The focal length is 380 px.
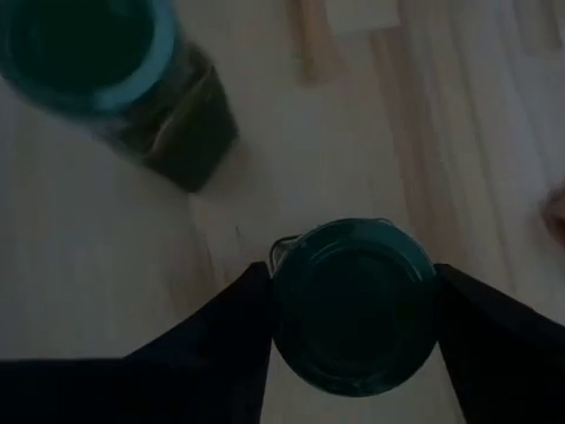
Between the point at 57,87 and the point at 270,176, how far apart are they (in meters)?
0.12

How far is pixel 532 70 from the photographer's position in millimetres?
214

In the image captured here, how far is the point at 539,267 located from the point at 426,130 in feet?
0.34

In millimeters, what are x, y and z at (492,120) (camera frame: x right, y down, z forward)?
(123, -53, 212)

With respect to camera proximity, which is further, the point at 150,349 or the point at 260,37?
the point at 260,37

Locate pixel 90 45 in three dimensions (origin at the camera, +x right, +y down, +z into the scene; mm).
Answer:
(-48, -42, 102)

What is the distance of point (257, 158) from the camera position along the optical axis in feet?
0.69

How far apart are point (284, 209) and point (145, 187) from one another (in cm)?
7.3

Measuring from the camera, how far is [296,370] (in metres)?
0.10

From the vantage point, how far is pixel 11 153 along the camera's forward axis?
0.21 meters

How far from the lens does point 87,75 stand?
0.10 metres

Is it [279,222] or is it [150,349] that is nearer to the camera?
[150,349]

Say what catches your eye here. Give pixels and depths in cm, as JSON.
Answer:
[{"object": "green-lidded jar", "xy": [353, 303], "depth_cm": 9.3}]

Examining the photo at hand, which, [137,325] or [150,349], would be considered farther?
[137,325]

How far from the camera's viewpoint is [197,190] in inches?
8.09

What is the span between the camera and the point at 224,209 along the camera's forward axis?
0.21 metres

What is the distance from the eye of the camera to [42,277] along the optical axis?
204 mm

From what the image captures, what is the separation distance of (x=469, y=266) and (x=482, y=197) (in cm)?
4.0
